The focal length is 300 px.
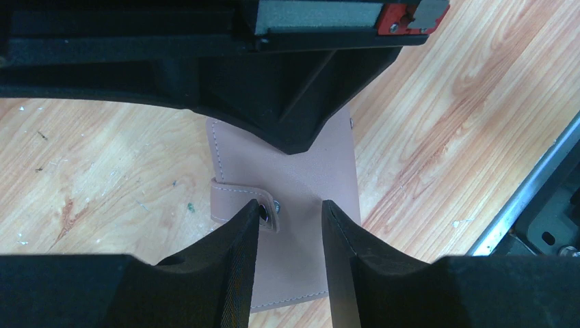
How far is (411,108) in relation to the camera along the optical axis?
18.2 centimetres

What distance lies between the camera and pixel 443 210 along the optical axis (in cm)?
18.9

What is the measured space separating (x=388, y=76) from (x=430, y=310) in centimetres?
16.5

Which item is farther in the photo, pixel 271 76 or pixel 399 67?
pixel 399 67

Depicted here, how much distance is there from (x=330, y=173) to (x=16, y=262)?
0.147m

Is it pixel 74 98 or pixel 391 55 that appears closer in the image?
pixel 74 98

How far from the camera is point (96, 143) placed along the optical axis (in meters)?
0.162

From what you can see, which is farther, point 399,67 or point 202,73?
point 399,67

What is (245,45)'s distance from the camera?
6.3cm

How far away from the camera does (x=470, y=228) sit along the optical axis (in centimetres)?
19.2

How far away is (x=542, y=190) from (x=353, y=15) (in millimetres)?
209

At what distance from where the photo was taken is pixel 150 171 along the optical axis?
166 mm

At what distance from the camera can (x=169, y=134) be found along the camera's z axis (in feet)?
0.546

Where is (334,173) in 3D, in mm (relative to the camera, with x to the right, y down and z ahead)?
(23, 4, 172)

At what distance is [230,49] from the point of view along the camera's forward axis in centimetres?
6.3

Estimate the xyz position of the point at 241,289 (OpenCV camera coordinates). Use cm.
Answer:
(-1.5, 3.5, 8.5)

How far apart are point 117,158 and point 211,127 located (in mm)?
56

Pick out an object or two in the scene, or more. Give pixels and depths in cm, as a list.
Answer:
- squarish tan-pink leather card holder (321,171): 17.0 cm
- wooden table (444,102): 18.5 cm
